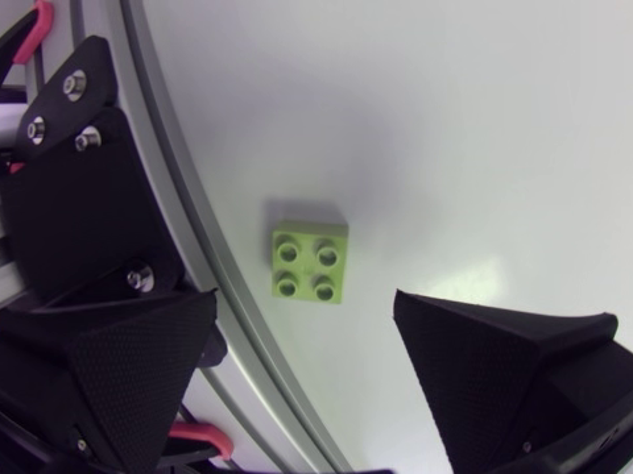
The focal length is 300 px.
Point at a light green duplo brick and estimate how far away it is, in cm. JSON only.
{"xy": [310, 244], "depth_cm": 12.2}
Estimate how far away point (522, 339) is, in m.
0.04
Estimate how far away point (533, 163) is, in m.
0.12
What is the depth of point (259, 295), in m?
0.15
